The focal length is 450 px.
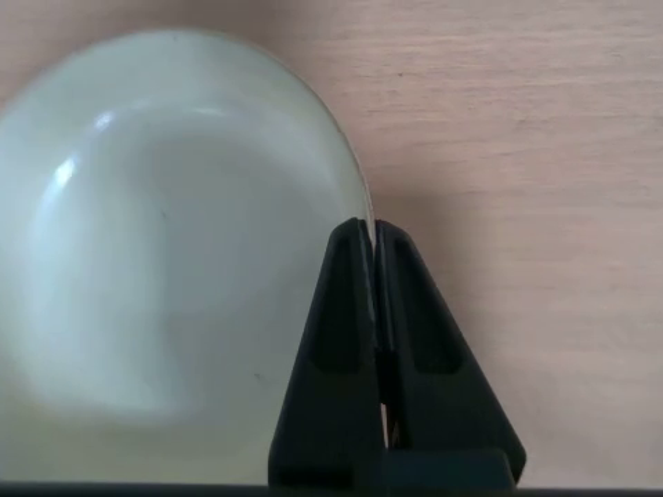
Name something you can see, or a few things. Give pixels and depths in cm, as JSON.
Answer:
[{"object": "small bowl", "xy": [144, 249], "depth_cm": 16.1}]

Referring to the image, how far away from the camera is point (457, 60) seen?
159 millimetres

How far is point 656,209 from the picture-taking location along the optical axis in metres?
0.139

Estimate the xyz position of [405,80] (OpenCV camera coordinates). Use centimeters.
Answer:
(2.7, -6.0, 16.0)

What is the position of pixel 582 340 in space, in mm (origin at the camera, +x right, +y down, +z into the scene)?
(75, 27, 133)

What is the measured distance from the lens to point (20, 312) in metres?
0.159

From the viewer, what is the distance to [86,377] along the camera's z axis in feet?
0.512

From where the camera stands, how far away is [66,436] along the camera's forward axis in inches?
5.84

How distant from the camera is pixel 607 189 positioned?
142 millimetres

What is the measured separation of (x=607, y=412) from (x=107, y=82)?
19.0cm

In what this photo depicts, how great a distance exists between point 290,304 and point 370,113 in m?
0.072

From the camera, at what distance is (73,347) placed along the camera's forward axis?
0.520 feet

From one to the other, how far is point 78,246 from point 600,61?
0.195 meters

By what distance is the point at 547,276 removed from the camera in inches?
5.45
